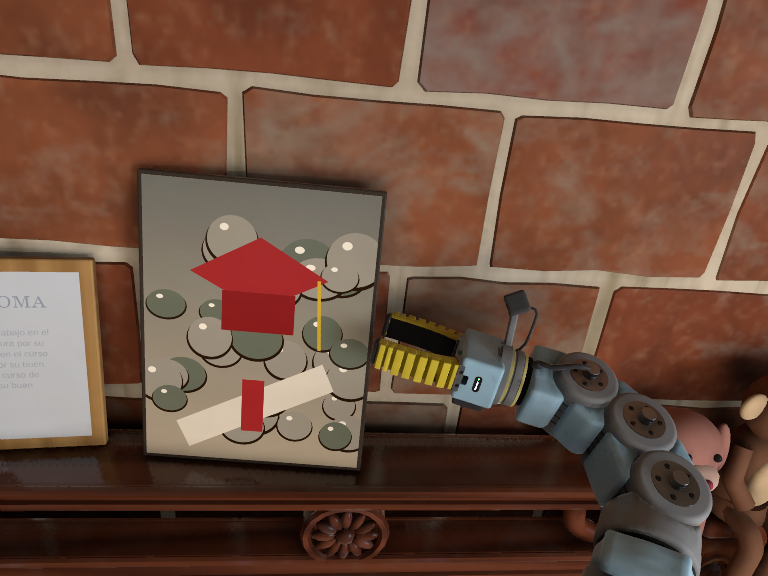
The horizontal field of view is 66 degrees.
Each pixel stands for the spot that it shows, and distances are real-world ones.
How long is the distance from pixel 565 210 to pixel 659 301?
0.644ft

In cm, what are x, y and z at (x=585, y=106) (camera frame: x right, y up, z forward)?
(22.1, 19.9, 64.3)

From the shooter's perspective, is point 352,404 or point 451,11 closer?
point 451,11

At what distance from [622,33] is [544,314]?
33.6 cm

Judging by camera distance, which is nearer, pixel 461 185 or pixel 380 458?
pixel 461 185

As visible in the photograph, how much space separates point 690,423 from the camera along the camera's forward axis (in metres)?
0.742

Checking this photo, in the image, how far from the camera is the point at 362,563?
791mm

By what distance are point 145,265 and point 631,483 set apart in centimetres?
54.5

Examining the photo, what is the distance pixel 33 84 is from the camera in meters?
0.581

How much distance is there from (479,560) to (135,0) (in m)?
0.785

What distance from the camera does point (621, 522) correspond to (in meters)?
0.525

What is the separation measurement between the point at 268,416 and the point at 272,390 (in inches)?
1.37

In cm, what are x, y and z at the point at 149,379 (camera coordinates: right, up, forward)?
(-27.3, -10.7, 68.5)

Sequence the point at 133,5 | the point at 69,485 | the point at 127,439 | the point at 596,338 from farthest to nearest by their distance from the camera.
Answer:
1. the point at 596,338
2. the point at 127,439
3. the point at 69,485
4. the point at 133,5

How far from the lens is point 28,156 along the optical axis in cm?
61.2

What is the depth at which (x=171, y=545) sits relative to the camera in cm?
77.6

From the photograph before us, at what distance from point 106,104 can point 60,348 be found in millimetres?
285

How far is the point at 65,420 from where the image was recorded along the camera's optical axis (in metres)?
0.704

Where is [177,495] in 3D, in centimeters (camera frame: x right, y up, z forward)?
(-23.8, -23.9, 67.7)

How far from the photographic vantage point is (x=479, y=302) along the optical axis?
2.435 feet

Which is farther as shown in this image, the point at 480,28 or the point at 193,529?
the point at 193,529

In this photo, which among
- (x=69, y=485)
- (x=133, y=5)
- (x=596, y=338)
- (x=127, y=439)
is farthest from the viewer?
(x=596, y=338)

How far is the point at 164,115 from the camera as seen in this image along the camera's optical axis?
605 mm
